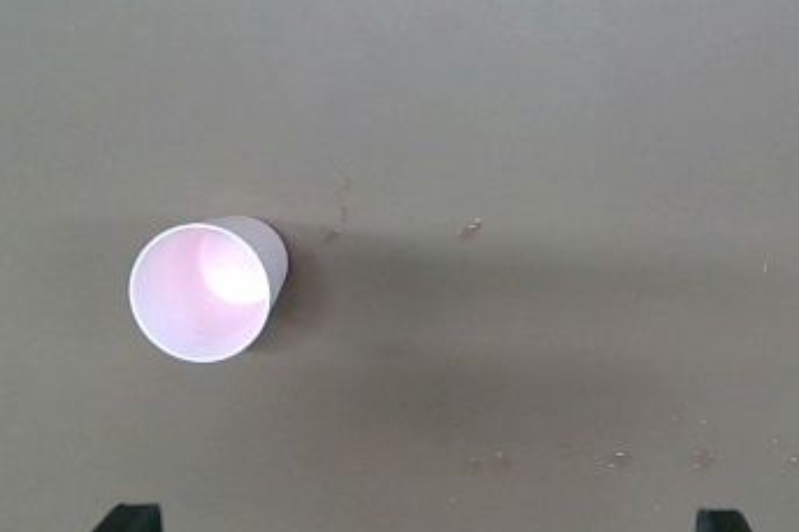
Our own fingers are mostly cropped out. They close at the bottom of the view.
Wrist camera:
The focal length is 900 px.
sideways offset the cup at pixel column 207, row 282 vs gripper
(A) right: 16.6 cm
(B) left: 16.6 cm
(B)
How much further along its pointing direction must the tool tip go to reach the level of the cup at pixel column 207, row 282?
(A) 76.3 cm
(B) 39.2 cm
(B)
